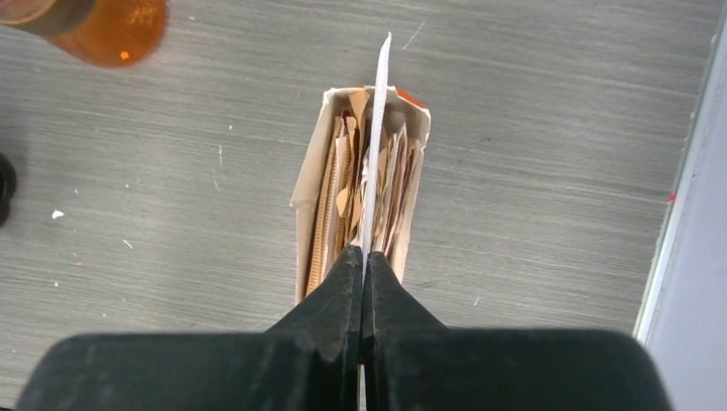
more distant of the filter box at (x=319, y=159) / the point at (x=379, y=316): The filter box at (x=319, y=159).
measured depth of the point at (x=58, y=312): 393mm.
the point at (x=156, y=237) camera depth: 379mm.
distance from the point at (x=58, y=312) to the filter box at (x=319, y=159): 318mm.
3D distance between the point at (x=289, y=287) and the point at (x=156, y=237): 123mm.
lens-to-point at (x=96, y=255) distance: 383mm.
